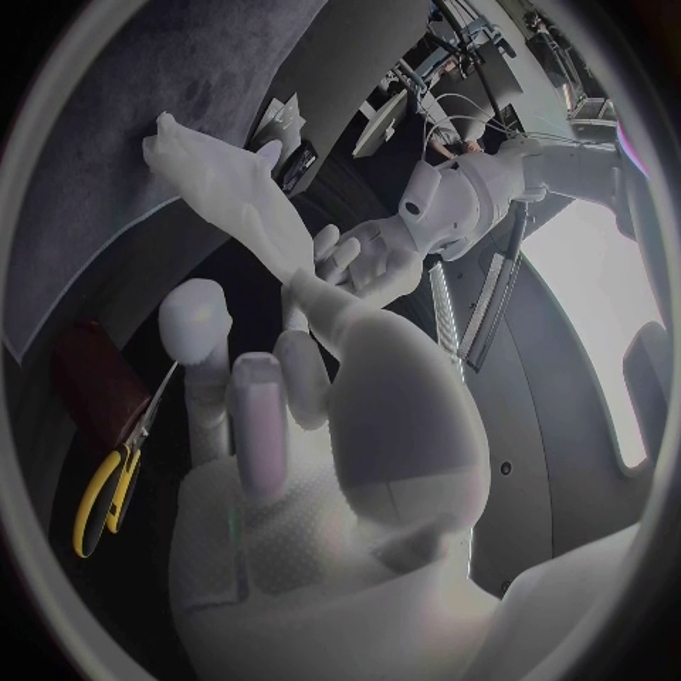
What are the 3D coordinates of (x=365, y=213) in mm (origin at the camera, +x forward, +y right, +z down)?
(1912, 339, -1112)

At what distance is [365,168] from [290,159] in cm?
210.2

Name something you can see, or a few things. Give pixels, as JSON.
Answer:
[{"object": "scissors", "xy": [108, 491]}]

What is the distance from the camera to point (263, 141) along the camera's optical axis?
0.216 metres

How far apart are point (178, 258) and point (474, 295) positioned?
86.47 inches

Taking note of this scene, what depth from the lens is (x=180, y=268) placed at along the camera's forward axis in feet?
0.799

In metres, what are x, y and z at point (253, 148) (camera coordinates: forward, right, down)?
(0.209, -0.117, -0.223)

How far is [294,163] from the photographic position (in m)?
0.350

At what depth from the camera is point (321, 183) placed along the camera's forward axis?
1.612 m

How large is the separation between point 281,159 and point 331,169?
1.871m

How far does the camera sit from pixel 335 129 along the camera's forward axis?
408 millimetres

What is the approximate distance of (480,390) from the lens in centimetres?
120.5

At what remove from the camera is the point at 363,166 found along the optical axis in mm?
1893

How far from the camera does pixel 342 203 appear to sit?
1732 millimetres
